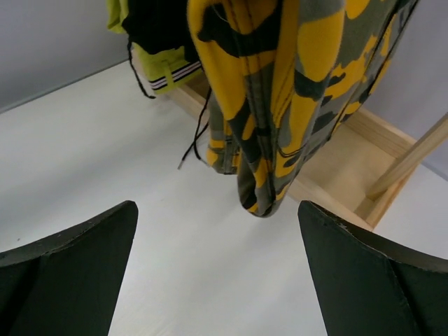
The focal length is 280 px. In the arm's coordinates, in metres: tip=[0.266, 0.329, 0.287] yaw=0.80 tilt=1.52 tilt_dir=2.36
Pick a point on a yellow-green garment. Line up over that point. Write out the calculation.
Yellow-green garment: at (157, 66)
Going straight down, the gripper lands at: (201, 305)
Offset right in the image ≈ -0.097 m
Offset up in the image ≈ 0.362 m
Image right, in the arm's axes = (cos(yaw), sin(yaw)) = (cos(0.80), sin(0.80)) = (0.697, 0.717)
Image up, in the arm's axes = (-sin(yaw), cos(yaw)) = (-0.717, 0.697)
Move = offset right × image right + offset up × image up = -0.097 × (0.697, 0.717) + 0.362 × (-0.717, 0.697) = (-0.327, 0.183) m
New position = tip + move = (0.266, 0.329) + (-0.327, 0.183) = (-0.061, 0.512) m
Length of the move = √((-0.327)² + 0.183²) = 0.375 m
Lined up already (within 0.02 m)? 0.375 ≥ 0.02, so no
